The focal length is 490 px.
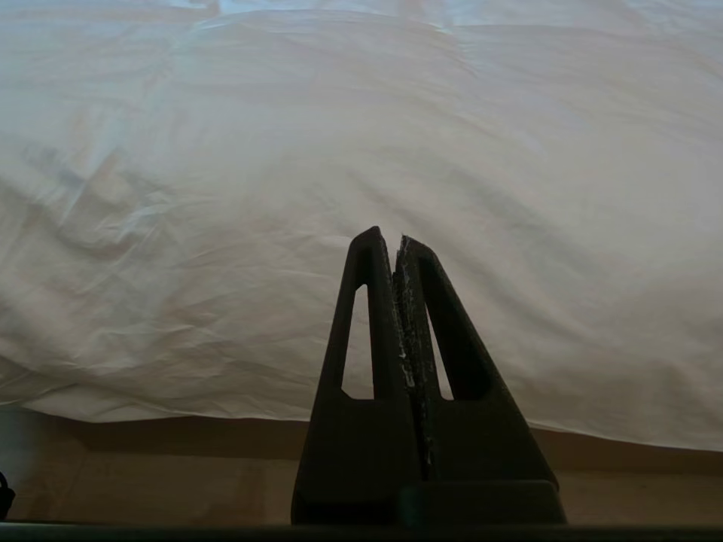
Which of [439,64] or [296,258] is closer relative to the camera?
[296,258]

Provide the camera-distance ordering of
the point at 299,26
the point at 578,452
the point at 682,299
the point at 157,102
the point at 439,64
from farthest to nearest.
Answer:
the point at 578,452
the point at 299,26
the point at 439,64
the point at 157,102
the point at 682,299

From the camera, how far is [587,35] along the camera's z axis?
60.1 centimetres

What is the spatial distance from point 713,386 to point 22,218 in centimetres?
57.2

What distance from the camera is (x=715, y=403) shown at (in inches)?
16.26

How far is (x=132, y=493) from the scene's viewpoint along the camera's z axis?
2.455ft

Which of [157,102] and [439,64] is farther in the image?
[439,64]

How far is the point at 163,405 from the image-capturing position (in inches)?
17.94

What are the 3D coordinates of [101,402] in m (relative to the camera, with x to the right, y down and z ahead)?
(-0.270, 0.137, 0.501)

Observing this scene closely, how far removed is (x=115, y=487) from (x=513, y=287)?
706 mm

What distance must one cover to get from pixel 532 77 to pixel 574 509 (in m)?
0.661

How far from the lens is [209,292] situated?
38.2cm

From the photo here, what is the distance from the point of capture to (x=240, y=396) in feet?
1.467

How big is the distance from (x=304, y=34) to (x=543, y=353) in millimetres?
415

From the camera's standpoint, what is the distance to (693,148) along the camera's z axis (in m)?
0.417

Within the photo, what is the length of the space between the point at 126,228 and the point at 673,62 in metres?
0.588

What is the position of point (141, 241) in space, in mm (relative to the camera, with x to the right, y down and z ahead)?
(-172, -23, 379)

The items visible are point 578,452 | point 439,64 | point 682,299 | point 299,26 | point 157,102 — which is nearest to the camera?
point 682,299

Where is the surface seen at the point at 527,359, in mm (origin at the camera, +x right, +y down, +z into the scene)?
(133, 71, 392)

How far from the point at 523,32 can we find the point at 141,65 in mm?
447

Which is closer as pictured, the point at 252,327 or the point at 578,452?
the point at 252,327

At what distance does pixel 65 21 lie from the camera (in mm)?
535

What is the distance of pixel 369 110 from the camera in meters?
0.421
